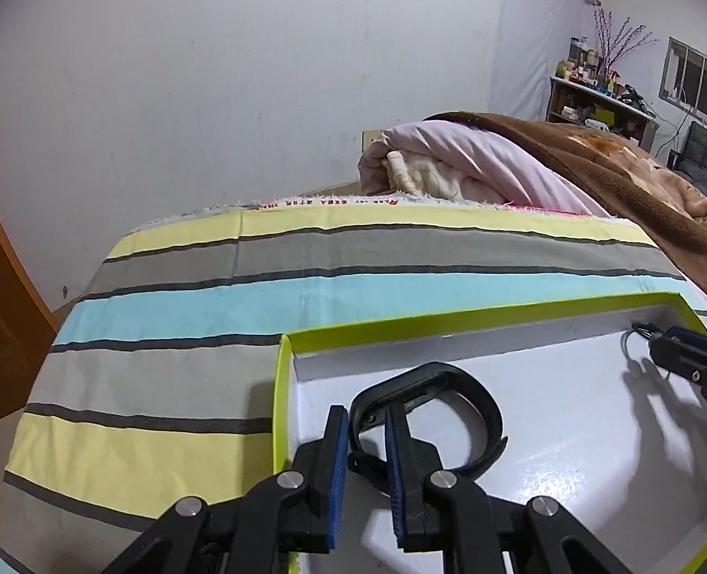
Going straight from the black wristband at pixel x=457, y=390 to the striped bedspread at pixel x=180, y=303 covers 17.3cm.
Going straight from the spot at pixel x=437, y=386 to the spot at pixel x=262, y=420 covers 8.0cm.
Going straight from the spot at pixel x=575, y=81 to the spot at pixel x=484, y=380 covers 246.1cm.
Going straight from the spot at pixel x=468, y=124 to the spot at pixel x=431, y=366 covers 54.1cm.
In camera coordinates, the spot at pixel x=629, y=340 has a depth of 16.6cm.
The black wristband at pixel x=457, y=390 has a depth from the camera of 13.9cm.
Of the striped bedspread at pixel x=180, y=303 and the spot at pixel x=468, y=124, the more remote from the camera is the spot at pixel x=468, y=124.
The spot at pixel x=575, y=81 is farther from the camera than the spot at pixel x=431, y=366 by 140.5cm.
